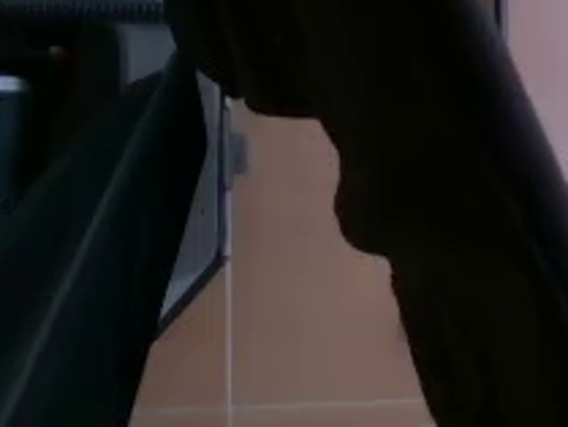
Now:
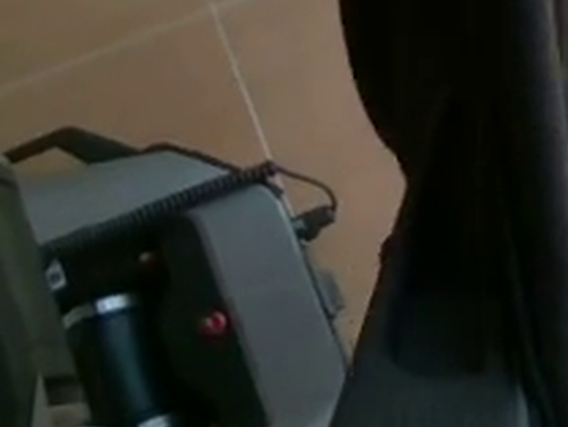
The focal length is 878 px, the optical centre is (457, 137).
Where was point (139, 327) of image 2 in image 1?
[26, 122]
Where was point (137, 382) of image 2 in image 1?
[2, 176]
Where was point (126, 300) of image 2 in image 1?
[21, 87]
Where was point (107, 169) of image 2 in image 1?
out of view
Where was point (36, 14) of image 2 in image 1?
out of view
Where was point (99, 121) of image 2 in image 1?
out of view
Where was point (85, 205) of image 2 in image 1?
out of view
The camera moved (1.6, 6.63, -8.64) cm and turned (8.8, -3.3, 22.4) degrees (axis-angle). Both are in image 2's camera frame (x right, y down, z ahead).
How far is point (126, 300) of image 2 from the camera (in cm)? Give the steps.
In image 1: (21, 87)
Lens distortion: small
Corrected for the turn = (21, 87) rotated by (-8.8, 3.3, -22.4) degrees = (114, 378)
Parallax in y = 378 - 300 = 78 px
Pixels from centre = 378 - 137 = 241 px
Depth = (focal length * move down - pixels from centre * move ahead) / parallax = (878 * 6.63 - 241 * (-8.64)) / 78 = (5821.14 - (-2082.24)) / 78 = 7903.38 / 78 = 101.3 cm
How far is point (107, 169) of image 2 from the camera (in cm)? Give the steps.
In image 1: out of view, so can't triangulate
Depth by eye ~ 101.9 cm
